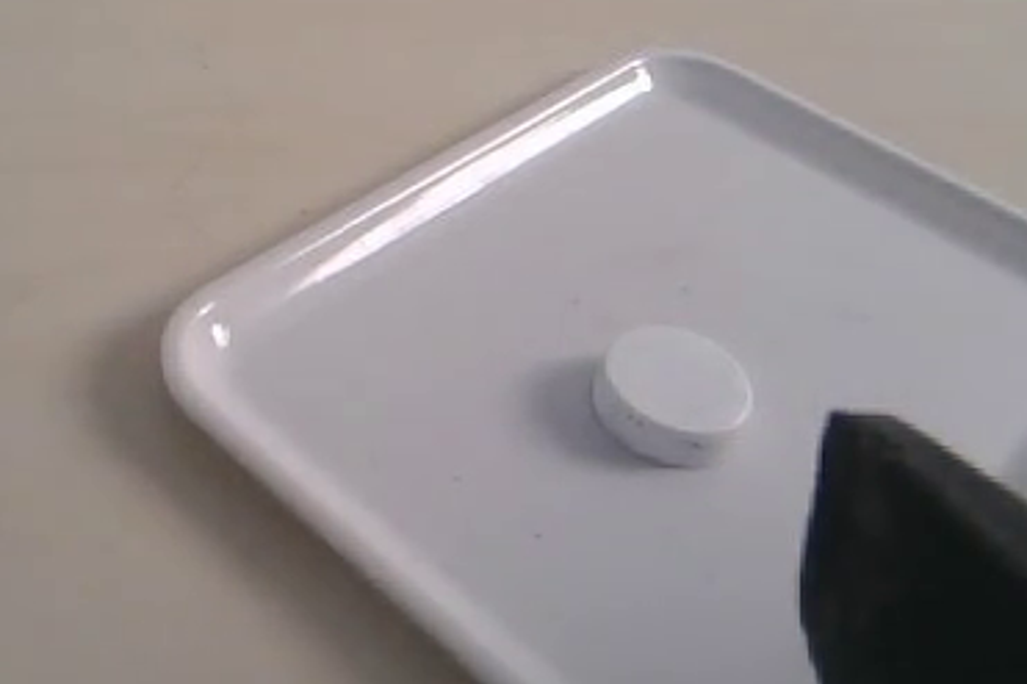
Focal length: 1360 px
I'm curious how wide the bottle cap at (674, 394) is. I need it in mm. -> roughly 38 millimetres
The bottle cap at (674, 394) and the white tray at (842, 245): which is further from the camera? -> The white tray is further away.
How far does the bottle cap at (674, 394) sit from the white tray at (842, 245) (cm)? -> ~11.5 centimetres
